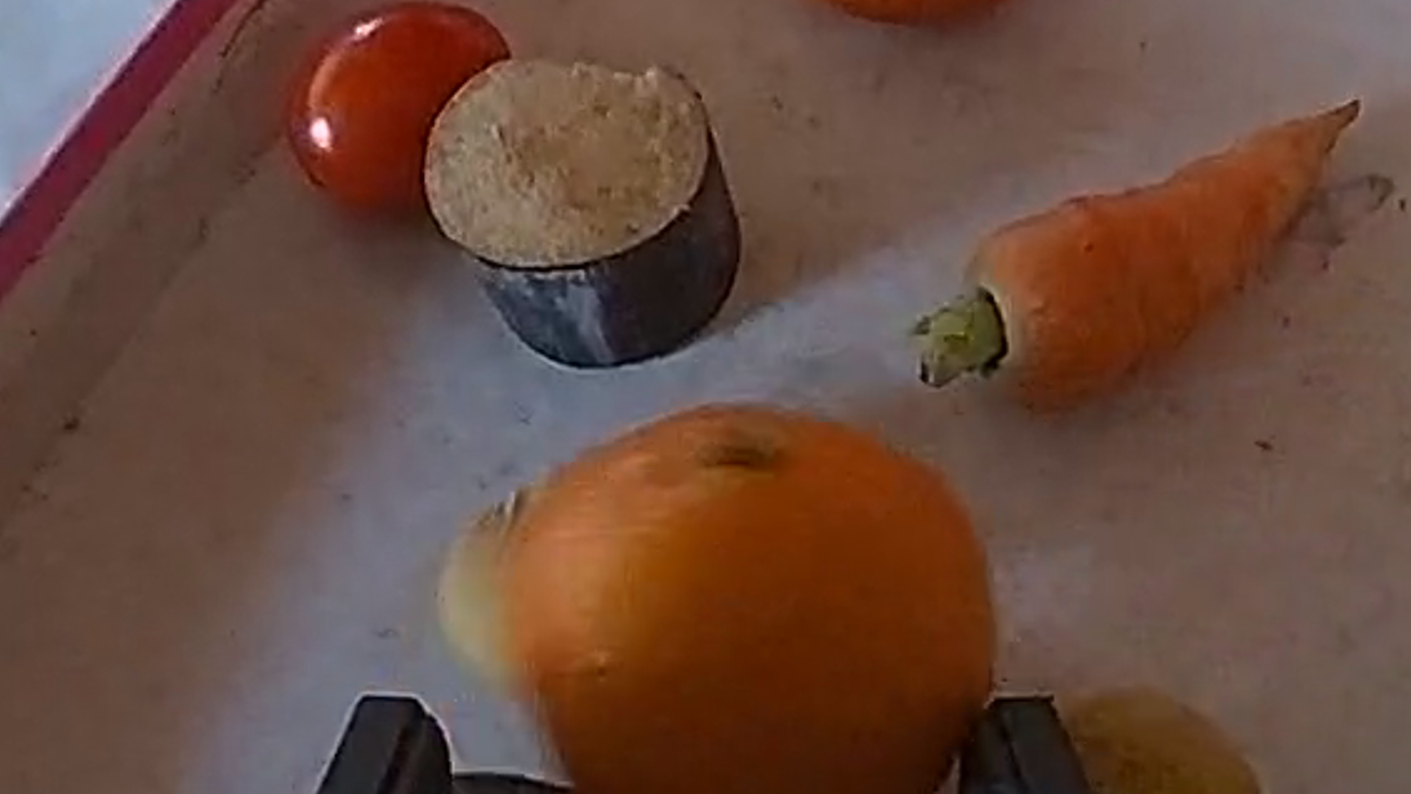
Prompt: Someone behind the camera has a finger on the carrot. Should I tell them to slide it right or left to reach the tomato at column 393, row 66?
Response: left

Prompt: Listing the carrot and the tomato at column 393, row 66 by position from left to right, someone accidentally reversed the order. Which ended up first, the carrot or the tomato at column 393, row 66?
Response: the carrot

